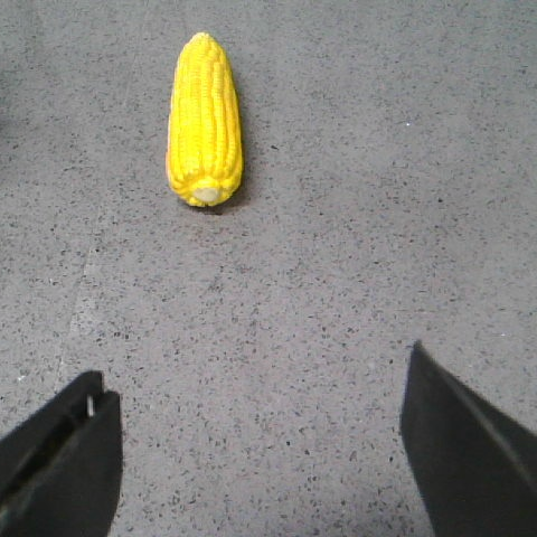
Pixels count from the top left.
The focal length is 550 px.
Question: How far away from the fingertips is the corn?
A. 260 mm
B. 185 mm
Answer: A

